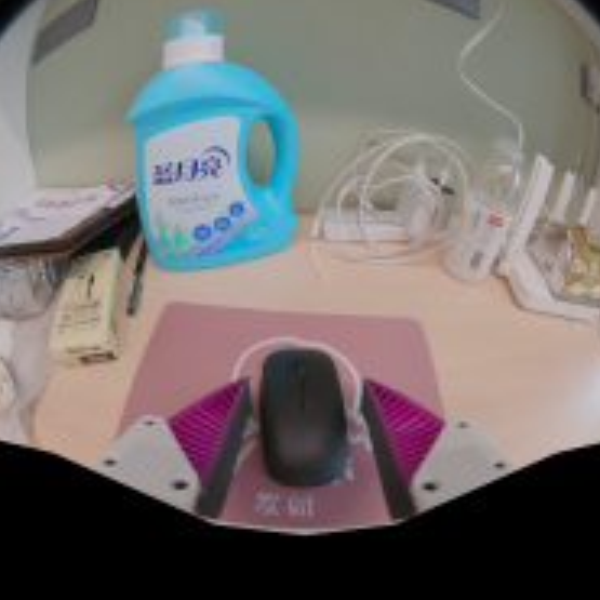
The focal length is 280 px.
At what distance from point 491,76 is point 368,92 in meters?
0.200

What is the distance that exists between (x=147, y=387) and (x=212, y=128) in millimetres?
229

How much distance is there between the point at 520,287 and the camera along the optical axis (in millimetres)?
282

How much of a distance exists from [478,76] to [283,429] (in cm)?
46.2

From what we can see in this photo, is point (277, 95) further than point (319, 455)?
Yes

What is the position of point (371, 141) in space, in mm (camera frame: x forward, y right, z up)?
(323, 94, 208)

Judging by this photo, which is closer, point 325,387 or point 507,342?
point 325,387

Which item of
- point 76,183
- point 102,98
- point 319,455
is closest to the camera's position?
point 319,455

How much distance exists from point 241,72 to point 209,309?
0.229 m

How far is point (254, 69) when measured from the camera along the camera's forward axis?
0.254 metres

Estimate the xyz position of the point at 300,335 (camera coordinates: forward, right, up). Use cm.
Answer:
(25.4, 0.0, -3.2)

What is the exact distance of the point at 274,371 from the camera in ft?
0.619

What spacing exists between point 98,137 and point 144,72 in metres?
0.127

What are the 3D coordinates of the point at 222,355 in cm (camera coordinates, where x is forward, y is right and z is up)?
(23.5, -6.7, -4.8)

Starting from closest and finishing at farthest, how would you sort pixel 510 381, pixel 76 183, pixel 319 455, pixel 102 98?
pixel 319 455
pixel 510 381
pixel 102 98
pixel 76 183

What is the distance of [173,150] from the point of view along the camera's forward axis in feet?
0.691

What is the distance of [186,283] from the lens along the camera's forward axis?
0.293 meters

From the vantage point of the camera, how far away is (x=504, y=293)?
12.08 inches

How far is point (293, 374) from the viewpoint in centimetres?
18.5

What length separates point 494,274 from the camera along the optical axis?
1.091ft

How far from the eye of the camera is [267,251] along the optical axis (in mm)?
325

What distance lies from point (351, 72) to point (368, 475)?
0.408 metres

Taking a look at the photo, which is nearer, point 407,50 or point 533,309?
point 407,50
